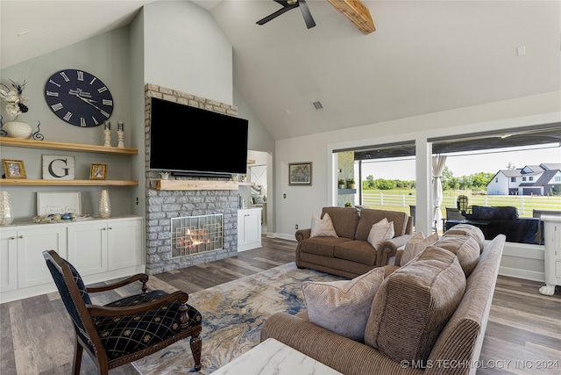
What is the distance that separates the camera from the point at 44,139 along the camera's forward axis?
12.9 ft

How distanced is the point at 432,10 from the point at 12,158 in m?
5.80

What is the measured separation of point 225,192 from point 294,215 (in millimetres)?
2242

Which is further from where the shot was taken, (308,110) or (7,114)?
(308,110)

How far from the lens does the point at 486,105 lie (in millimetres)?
4285

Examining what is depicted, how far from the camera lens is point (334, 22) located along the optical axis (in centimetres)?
433

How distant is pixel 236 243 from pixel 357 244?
7.89ft

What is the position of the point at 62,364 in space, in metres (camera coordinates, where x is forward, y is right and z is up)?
(2.11, -1.63, -1.32)

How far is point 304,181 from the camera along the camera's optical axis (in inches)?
266

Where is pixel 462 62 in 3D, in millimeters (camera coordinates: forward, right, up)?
(3996, 2583, 1767)

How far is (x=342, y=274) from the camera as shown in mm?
3959

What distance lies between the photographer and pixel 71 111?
417 cm

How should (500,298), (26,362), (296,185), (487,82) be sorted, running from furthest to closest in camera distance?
(296,185) > (487,82) > (500,298) > (26,362)

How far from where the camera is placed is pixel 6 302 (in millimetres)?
3215

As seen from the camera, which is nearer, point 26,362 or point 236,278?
point 26,362

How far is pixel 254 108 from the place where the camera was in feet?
22.4

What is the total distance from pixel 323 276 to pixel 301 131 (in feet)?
12.1

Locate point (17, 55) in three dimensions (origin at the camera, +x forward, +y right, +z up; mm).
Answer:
(3592, -3351, 1678)

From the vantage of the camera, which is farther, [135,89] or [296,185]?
[296,185]

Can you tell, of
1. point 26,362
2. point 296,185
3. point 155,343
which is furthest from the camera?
point 296,185

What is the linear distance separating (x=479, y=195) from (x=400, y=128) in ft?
5.64

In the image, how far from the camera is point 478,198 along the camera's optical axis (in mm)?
4715

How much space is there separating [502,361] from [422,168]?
132 inches
